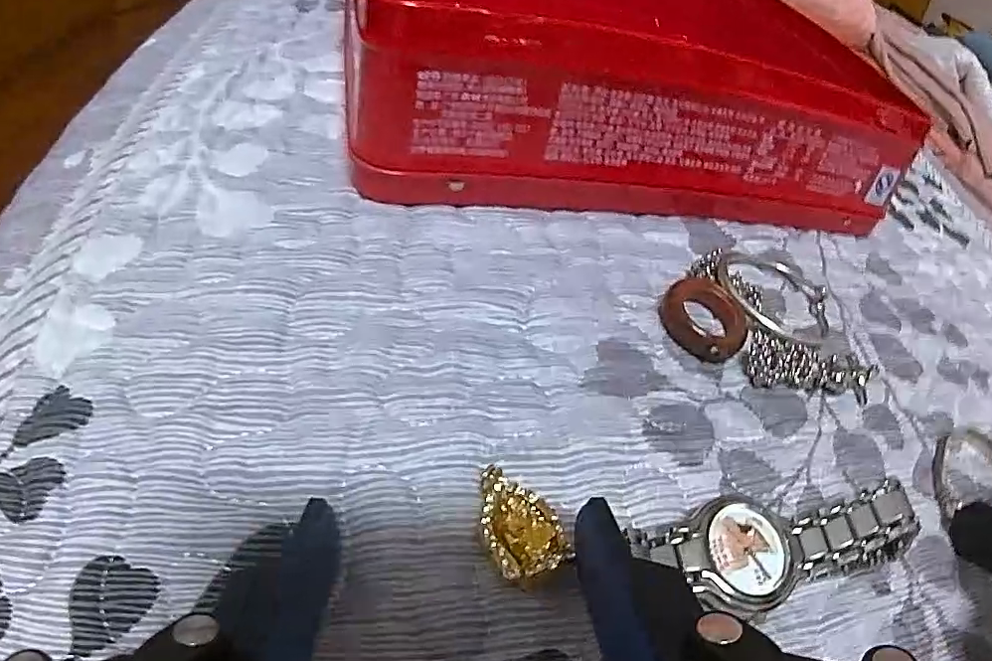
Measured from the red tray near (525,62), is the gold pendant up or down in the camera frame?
Down.
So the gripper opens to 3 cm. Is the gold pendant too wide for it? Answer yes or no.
No.
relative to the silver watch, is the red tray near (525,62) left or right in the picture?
Left.
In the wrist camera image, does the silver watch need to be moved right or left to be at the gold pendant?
Left.
